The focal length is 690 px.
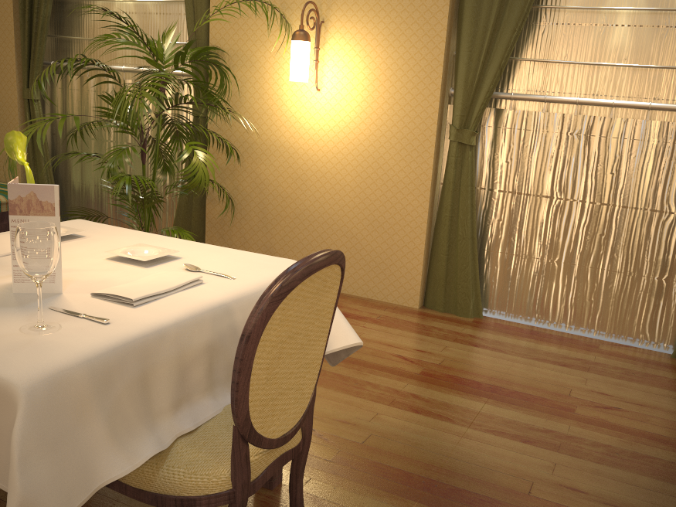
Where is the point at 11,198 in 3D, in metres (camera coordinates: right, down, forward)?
(-0.78, -0.13, 1.65)

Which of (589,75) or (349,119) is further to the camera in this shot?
(349,119)

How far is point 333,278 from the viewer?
5.33 ft

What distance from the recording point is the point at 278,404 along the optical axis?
1.57 m

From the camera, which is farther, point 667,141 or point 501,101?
point 501,101

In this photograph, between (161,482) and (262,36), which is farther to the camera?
(262,36)

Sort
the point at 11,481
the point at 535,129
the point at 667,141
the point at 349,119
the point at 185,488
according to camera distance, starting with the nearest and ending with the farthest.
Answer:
the point at 11,481 → the point at 185,488 → the point at 667,141 → the point at 535,129 → the point at 349,119

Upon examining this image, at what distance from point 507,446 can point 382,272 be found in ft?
6.10

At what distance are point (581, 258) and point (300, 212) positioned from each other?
178 centimetres

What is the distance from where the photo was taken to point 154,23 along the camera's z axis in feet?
16.7

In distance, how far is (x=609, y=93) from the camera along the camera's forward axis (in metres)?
3.80

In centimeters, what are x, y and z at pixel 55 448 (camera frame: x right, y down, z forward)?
(-52, 36, 127)

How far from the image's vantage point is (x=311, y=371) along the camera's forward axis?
5.61 feet

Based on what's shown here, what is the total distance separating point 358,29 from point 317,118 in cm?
59

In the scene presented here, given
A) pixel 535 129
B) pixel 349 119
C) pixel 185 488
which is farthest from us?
pixel 349 119

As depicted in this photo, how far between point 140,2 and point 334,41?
1.78 metres

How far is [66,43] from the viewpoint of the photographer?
5.50 meters

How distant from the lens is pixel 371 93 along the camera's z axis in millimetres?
4177

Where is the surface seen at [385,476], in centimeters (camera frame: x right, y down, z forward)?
(17, 78, 239)

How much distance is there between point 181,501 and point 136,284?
581 mm

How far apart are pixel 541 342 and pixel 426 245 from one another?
2.97 ft

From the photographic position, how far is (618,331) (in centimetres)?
394

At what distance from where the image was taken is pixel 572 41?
3.84 meters
